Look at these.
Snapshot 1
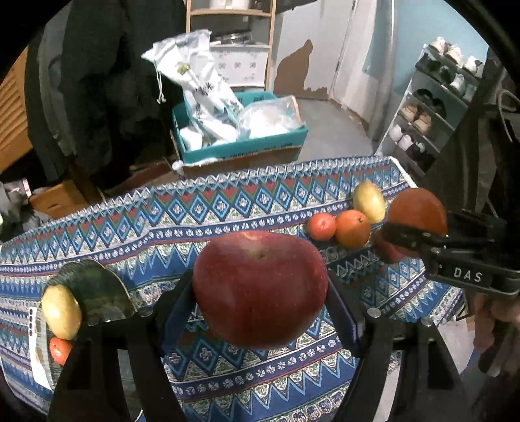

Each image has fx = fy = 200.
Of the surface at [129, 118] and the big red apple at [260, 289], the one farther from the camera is the surface at [129, 118].
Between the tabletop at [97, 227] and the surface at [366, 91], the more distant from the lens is the surface at [366, 91].
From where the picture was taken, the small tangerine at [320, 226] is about 28 cm away.
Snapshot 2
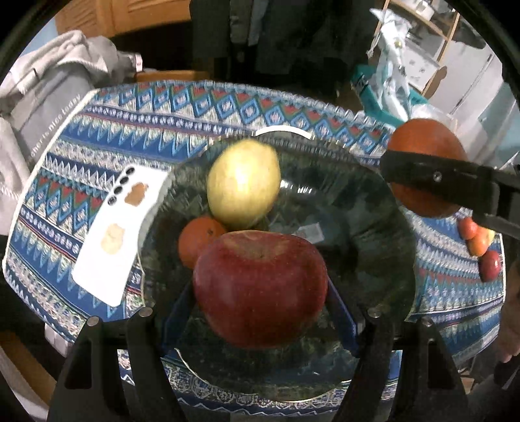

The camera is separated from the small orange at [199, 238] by 15 cm.
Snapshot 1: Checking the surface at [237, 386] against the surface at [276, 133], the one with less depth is the surface at [237, 386].
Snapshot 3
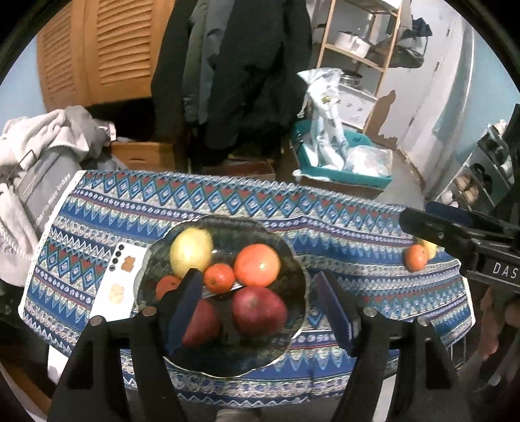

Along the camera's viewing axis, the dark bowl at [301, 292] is 26 cm out.
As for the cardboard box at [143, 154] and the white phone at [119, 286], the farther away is the cardboard box.
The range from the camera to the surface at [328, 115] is 50 cm.
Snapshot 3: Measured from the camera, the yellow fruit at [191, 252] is 26 cm away.
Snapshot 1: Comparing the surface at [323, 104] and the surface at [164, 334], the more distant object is the surface at [323, 104].
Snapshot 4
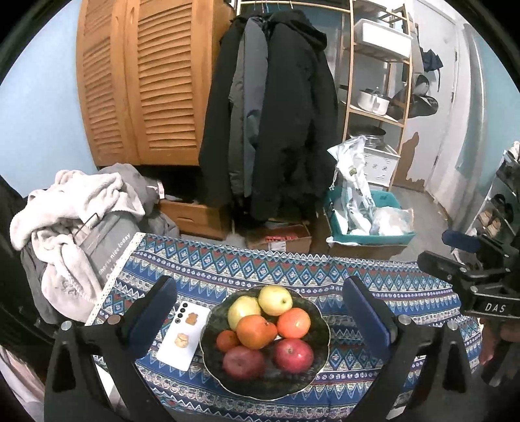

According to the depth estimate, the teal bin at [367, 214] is 66 cm from the camera.
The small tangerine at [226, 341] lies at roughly 32 cm from the camera.
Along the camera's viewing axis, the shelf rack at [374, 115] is 65 cm out.
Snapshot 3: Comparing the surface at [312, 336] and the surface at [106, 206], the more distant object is the surface at [106, 206].
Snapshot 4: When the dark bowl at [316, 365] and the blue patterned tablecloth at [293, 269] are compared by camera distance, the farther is the blue patterned tablecloth.
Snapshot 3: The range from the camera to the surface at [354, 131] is 74 cm.
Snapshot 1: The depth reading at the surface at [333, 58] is 121 cm.
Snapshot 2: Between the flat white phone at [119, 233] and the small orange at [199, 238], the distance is 10 cm.
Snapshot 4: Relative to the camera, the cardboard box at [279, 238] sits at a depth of 91 cm.
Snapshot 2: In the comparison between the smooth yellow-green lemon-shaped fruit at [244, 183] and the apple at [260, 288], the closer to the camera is the apple.
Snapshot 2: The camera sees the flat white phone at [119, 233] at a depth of 17 cm.
